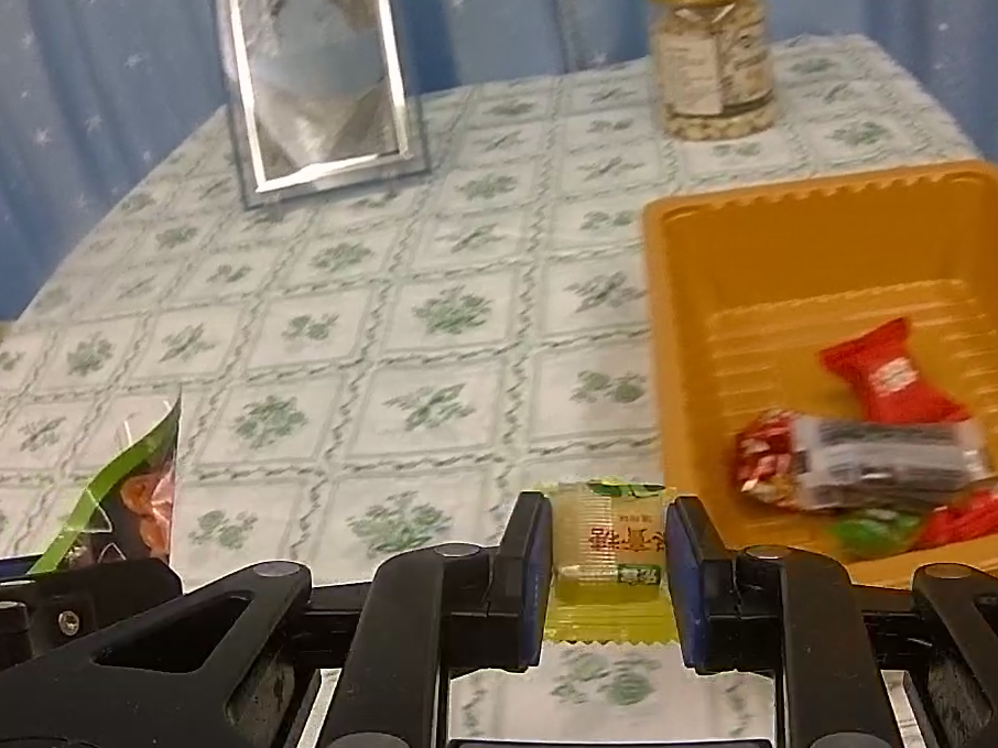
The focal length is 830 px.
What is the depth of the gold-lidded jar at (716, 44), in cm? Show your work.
Physical size ≈ 9.5 cm
Edge pixels: (652, 52), (768, 39)
Apparent size = √((768 - 652)² + (52 - 39)²) = 117 px
Distance from the camera = focal length × physical size / apparent size = 830 × 9.5 / 117 = 67.4 cm
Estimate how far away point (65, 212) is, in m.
1.003
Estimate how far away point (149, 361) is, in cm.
52.9
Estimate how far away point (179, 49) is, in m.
0.891
